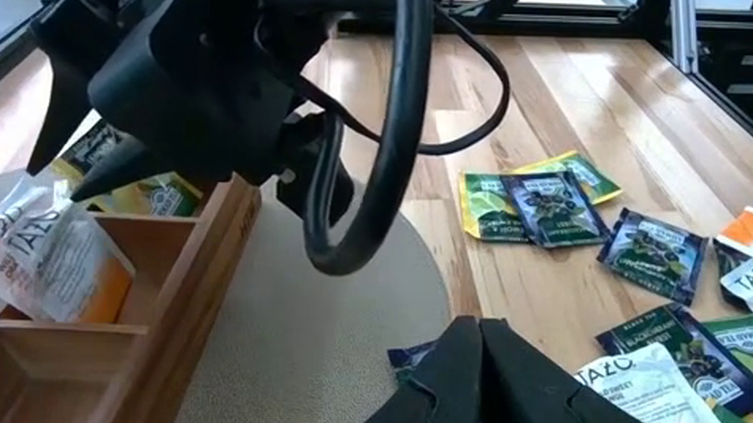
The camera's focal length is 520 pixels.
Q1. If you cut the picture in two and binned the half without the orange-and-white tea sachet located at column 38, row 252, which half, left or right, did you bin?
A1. right

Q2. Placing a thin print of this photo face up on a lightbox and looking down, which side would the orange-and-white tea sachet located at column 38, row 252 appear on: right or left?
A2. left

